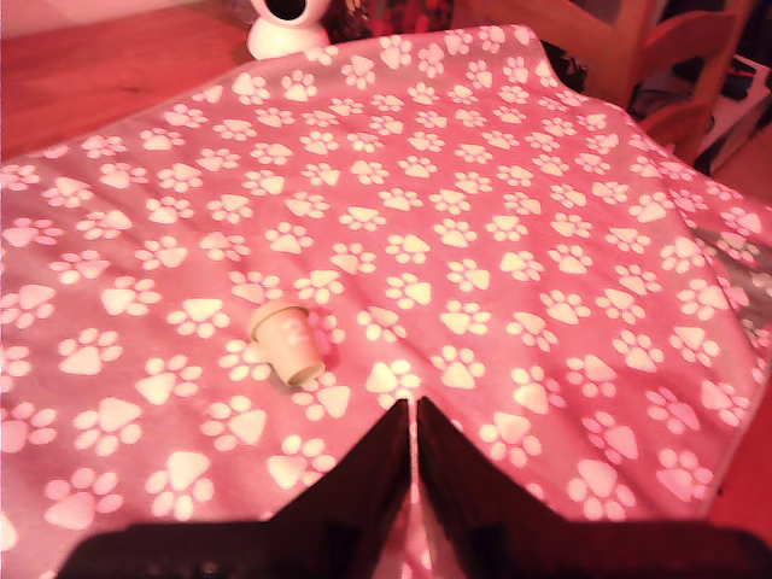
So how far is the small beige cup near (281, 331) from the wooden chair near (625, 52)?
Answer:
Approximately 22 in
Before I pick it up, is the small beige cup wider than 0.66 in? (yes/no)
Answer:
Yes
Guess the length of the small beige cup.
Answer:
Approximately 2 in
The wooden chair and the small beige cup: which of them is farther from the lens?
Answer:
The wooden chair
